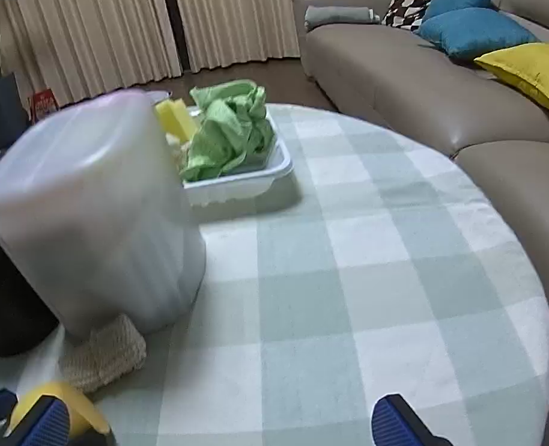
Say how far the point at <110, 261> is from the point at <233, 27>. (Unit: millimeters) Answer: 2826
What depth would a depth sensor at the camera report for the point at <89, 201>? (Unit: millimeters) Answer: 143
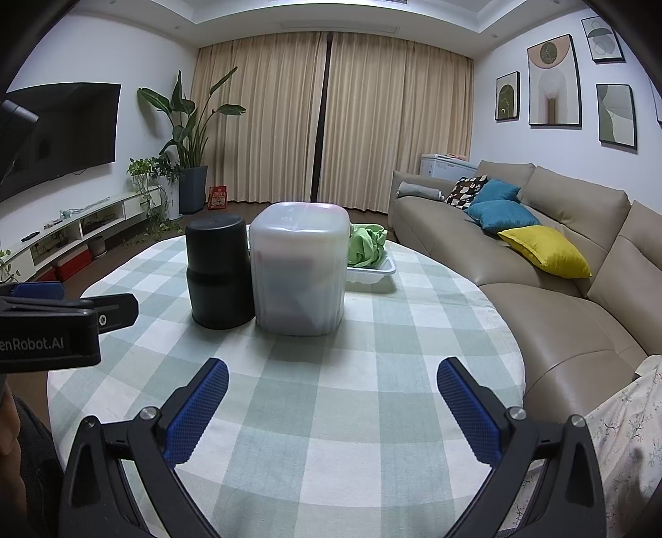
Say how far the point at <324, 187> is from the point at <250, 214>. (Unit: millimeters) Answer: 941
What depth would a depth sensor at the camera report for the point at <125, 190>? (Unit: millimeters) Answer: 1645
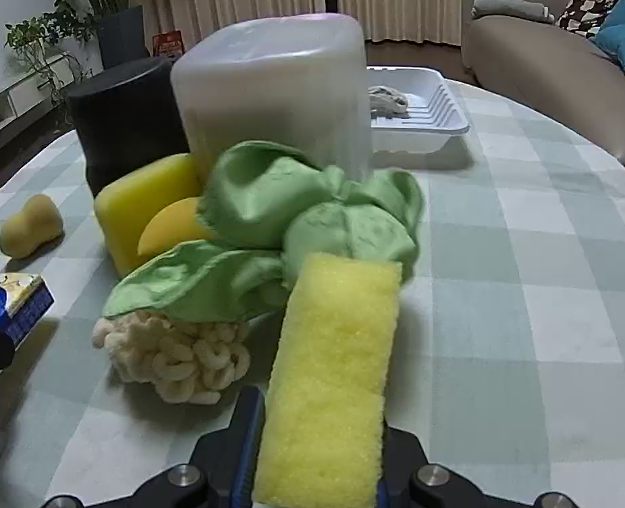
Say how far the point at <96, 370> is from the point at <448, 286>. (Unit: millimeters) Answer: 192
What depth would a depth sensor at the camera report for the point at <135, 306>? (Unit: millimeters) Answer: 135
